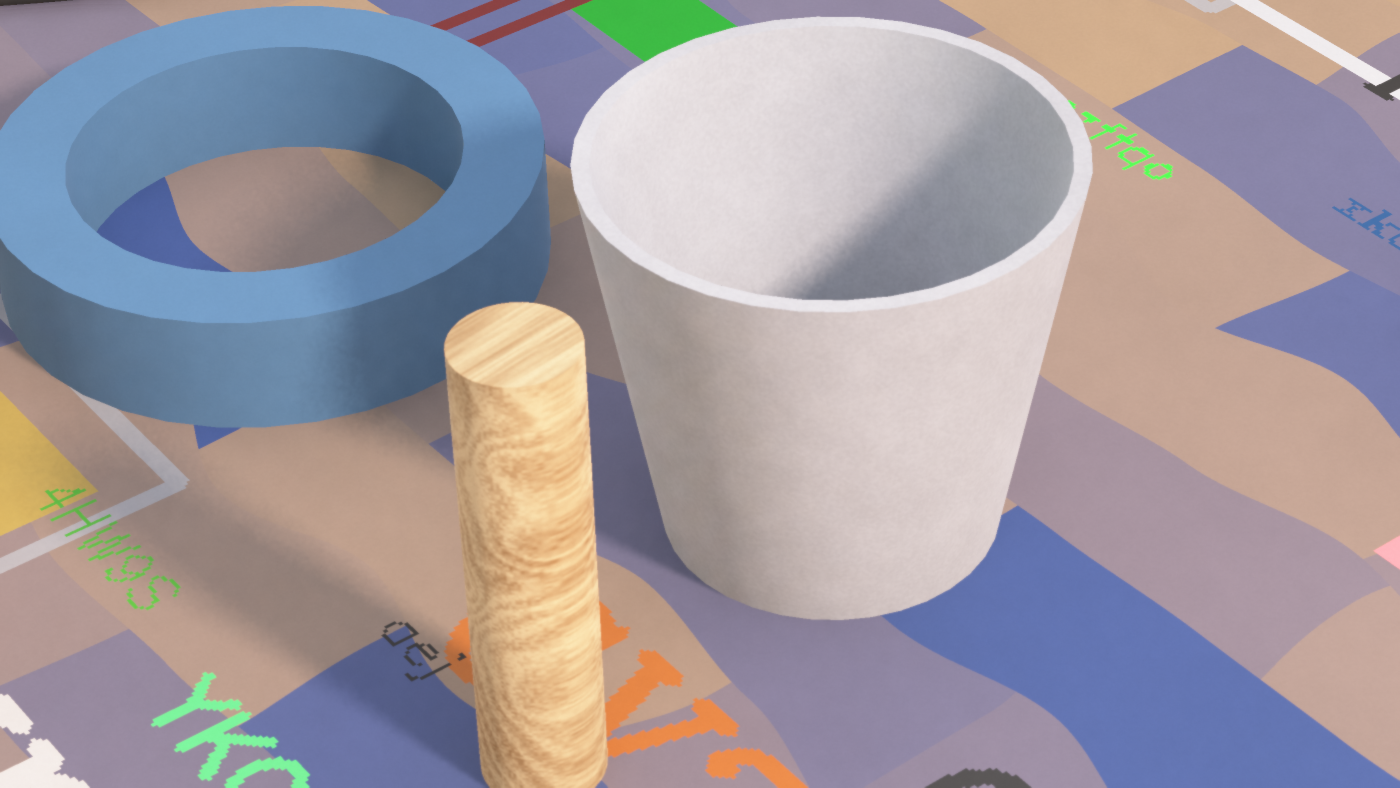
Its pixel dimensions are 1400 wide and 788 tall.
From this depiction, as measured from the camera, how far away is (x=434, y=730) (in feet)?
1.863

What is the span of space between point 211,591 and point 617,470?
76mm

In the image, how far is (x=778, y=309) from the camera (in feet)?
1.744

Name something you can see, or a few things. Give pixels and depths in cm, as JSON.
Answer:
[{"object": "cup", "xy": [831, 202], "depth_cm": 61.0}]

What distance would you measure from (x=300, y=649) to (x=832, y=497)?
0.095 m

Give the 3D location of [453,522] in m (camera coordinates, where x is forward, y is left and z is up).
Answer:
(0.609, 0.044, -0.023)

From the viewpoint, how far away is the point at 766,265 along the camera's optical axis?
0.614 m

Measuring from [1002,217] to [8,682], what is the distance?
0.186 m

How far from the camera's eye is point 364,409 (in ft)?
2.082

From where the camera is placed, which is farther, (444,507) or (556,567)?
(444,507)

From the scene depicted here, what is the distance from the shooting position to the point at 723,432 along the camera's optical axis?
558 millimetres

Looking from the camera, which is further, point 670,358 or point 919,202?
point 919,202

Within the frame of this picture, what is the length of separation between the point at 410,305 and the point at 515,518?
119 millimetres

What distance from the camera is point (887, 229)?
2.004 ft

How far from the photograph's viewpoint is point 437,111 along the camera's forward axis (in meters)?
0.678

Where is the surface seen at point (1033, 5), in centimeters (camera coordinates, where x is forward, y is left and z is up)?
(73.9, -7.1, 8.3)

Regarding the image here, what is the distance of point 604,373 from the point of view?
642 millimetres
